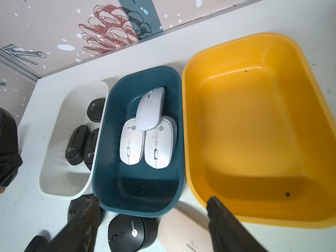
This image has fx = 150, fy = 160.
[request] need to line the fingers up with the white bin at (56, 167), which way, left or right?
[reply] Left
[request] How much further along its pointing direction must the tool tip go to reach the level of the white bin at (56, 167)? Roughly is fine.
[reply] 0.21 m
